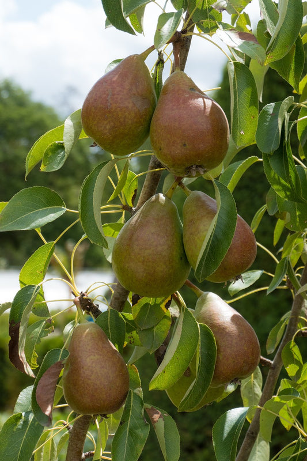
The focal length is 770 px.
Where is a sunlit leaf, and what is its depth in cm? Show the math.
Location: (218, 234)
Endpoints: (200, 281), (228, 189)
Apparent size = sqrt((228 - 200)^2 + (281 - 189)^2) = 96 px
True size ≈ 8.2 cm
Distance = focal length * true size / apparent size = 770 * 8.2 / 96 = 65.8 cm
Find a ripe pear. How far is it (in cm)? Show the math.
Location: (188, 128)
Endpoints: (175, 70), (199, 175)
Apparent size = sqrt((199 - 175)^2 + (175 - 70)^2) = 108 px
True size ≈ 9.2 cm
Distance = focal length * true size / apparent size = 770 * 9.2 / 108 = 65.6 cm
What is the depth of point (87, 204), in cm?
68.6
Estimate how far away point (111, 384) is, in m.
0.70
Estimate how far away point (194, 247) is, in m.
0.68
